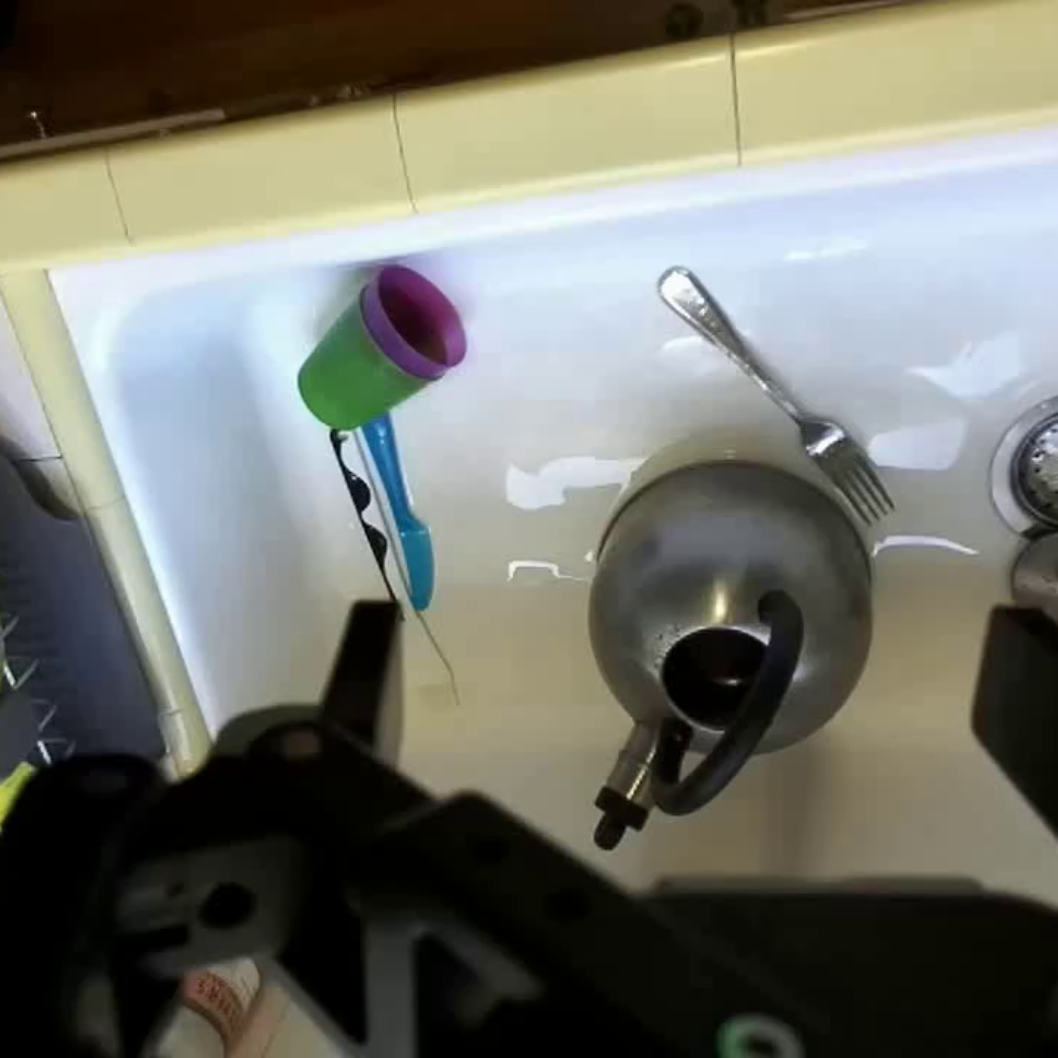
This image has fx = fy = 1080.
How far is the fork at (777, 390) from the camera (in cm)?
71.6
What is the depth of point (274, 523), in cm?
79.3
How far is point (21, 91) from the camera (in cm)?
157.5
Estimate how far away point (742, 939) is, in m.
0.090
